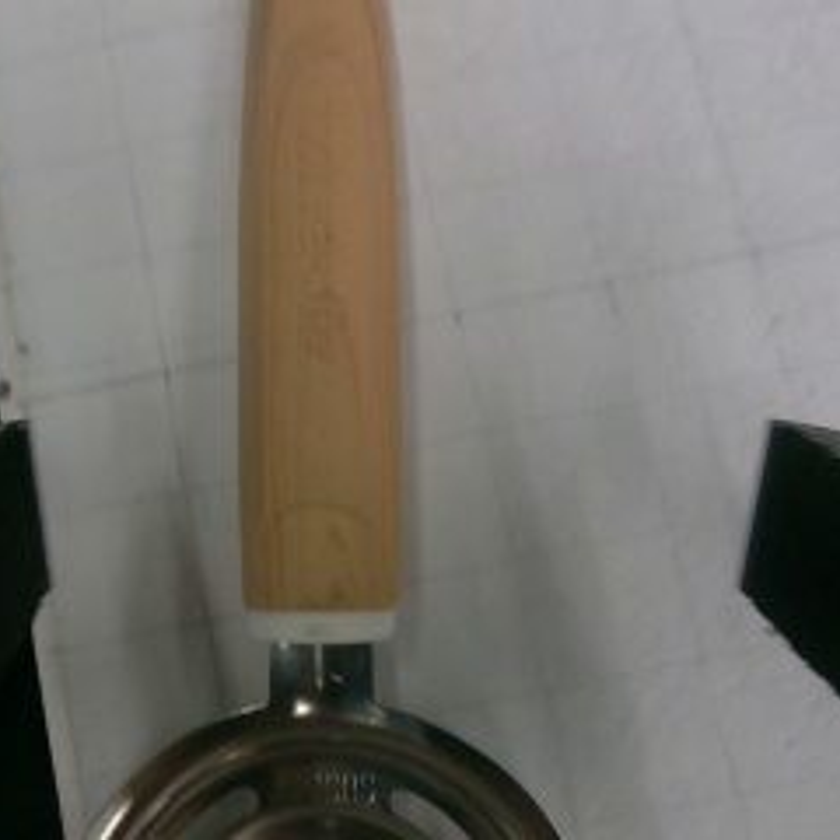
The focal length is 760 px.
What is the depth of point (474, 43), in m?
0.128
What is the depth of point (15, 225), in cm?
13.0
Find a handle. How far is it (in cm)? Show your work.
Location: (320, 190)
Endpoints: (243, 322), (397, 322)
Size in pixels = 397 - 243 = 154 px
True size ~ 2.3 cm
Distance = focal length * true size / size in pixels = 760 * 2.3 / 154 = 11.4 cm
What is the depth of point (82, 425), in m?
0.125
